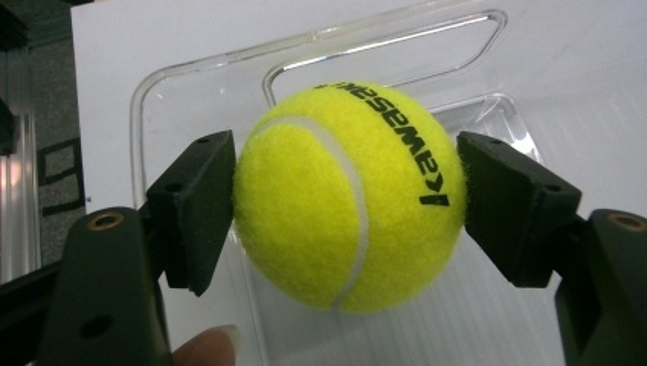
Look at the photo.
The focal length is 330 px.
Where in the image can you see a tennis ball?
=> (348, 195)
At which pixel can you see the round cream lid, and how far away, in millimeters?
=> Not found.
